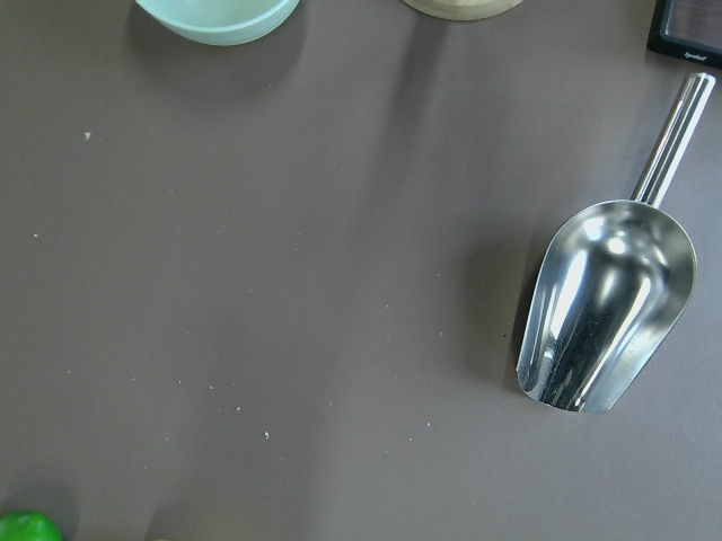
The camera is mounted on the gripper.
The distance from the camera to pixel x=73, y=277 comes out to 37.6 centimetres.
The camera depth at pixel x=687, y=343 is 37.4 centimetres.
The camera sees pixel x=147, y=274 at a depth of 37.6 centimetres.
As far as I can tell, pixel x=290, y=330 is 37.3 centimetres from the camera.
Pixel x=188, y=207 and pixel x=105, y=521 sit about 22.6 centimetres from each other.
Along the camera's viewing axis, pixel x=105, y=521 is 35.8 centimetres out.
The estimated depth of pixel x=179, y=125 from the camera is 38.8 centimetres.
